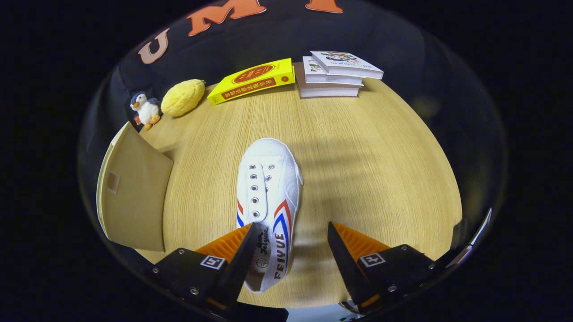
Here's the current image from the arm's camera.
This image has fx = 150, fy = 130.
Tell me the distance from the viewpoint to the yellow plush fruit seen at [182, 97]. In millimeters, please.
319 millimeters.
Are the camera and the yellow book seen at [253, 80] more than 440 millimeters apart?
No.
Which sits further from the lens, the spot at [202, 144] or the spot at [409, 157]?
The spot at [202, 144].
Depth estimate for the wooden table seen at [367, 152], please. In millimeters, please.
233 millimeters.
